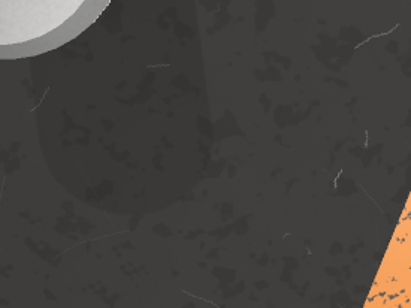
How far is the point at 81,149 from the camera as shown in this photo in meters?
0.33

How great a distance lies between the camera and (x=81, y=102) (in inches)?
12.68

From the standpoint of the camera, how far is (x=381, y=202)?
0.33 m

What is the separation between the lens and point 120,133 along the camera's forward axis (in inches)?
12.85

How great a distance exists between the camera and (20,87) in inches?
12.63

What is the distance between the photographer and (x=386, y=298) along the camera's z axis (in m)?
0.35

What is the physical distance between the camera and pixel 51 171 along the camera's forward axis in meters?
0.33

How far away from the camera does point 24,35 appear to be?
17.5cm
